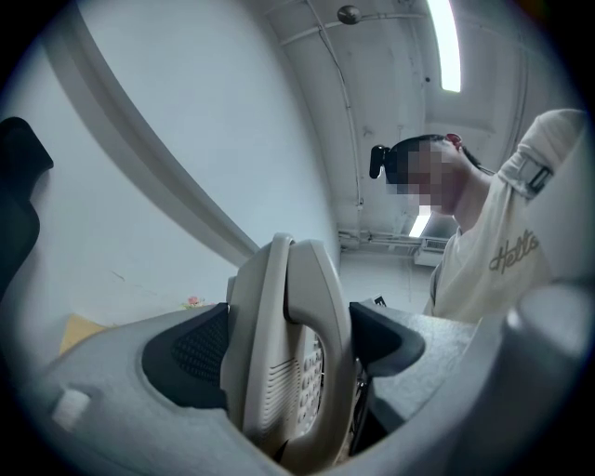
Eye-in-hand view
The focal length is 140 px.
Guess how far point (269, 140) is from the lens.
86.1 cm from the camera.
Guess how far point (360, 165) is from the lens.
185.2 cm from the camera.
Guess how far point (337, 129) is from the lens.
145.3 cm from the camera.
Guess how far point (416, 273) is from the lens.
254.2 cm from the camera.
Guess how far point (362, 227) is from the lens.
265.3 cm from the camera.
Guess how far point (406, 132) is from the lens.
127.1 cm from the camera.
